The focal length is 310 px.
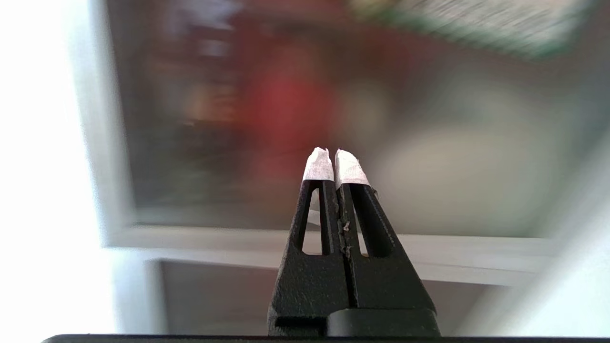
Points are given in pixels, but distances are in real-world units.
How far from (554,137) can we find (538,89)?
6.5cm

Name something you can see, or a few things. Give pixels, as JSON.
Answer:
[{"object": "green-bordered sticker", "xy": [477, 24]}, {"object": "door", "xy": [429, 157]}]

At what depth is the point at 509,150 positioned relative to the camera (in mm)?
335

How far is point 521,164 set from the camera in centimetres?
34.5

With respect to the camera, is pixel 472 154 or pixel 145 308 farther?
pixel 145 308

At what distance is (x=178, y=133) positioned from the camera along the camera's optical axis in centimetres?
35.1

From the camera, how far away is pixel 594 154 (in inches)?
13.49

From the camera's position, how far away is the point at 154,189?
393 mm

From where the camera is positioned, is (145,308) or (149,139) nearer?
(149,139)

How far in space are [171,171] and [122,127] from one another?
72 mm

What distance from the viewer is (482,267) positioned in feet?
1.48

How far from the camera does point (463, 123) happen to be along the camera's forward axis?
325mm

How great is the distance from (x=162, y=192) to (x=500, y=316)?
1.843 feet

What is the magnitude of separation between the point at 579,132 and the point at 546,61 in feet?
0.31

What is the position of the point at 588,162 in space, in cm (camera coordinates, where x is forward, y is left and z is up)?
(34.7, -32.3, 1.1)

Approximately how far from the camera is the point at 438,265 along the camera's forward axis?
0.46 meters

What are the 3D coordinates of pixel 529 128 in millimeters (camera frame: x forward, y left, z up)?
(320, -236, 46)
